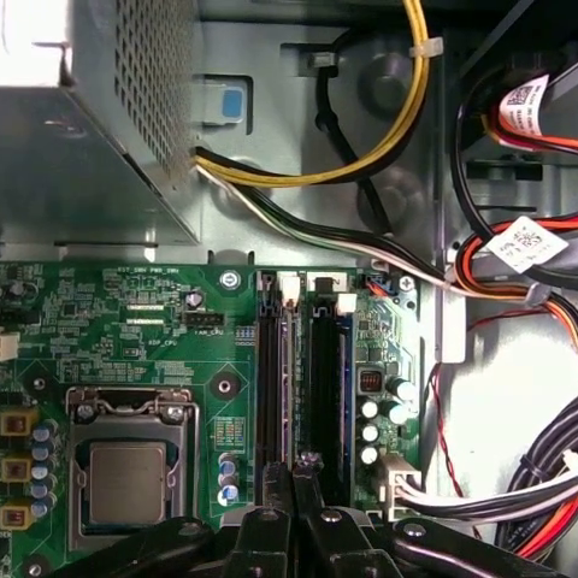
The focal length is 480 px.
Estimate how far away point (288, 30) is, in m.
0.210
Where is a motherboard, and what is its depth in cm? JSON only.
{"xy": [71, 406], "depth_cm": 19.1}
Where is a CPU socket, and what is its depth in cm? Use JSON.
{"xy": [133, 448], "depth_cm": 18.8}
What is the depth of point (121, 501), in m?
0.187
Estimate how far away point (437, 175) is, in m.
0.209
